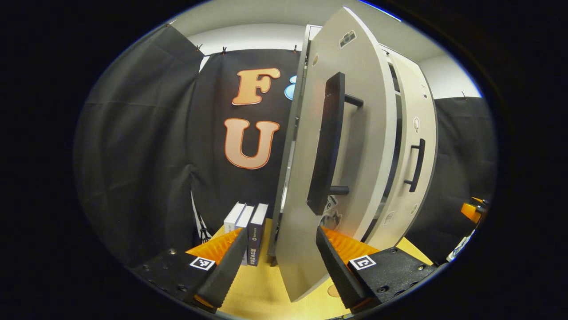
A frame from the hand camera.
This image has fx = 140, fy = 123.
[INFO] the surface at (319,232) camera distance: 5.0 inches
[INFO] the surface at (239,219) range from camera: 15.5 inches
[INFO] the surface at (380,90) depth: 3.4 inches
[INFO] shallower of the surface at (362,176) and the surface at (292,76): the surface at (362,176)
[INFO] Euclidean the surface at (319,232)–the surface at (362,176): 3.1 inches
